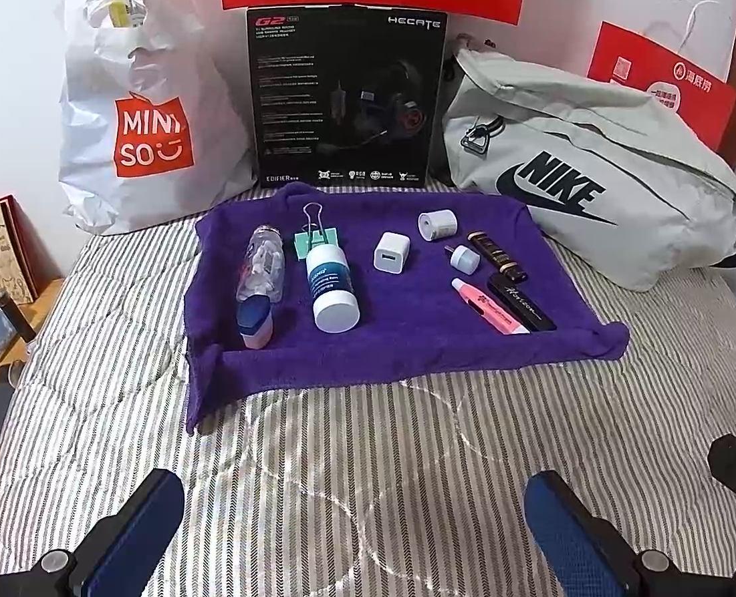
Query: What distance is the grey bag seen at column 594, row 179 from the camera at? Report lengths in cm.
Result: 38.0 centimetres
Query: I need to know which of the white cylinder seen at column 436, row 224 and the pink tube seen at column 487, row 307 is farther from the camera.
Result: The white cylinder
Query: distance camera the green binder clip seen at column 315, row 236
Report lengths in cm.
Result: 39.8 centimetres
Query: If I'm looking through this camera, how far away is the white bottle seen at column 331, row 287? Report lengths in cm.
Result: 32.6 centimetres
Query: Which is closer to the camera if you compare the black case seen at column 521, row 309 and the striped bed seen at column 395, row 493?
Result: The striped bed
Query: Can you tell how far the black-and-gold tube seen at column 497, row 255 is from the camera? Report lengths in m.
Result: 0.408 metres
